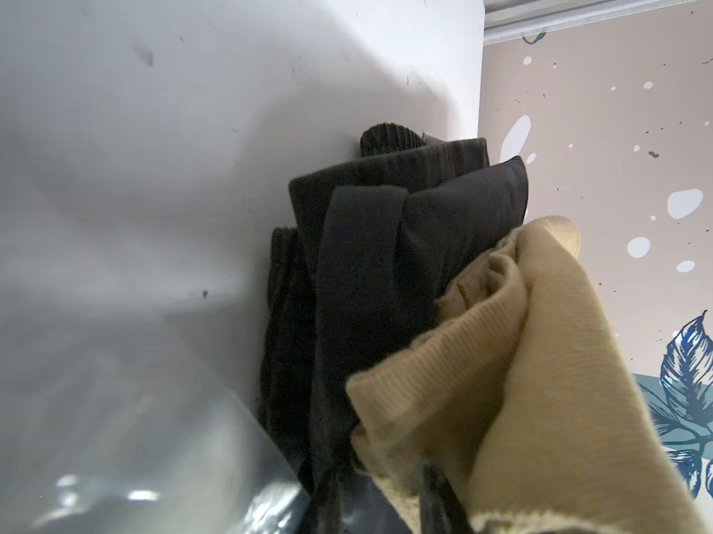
Along the gripper's own up/down axis, how far is the black trousers near (x=371, y=258) from the gripper's pointing line?
=> Up 58 mm
how far in front of the tool tip is the black trousers near (x=371, y=258), along the approach
=> About 14 mm
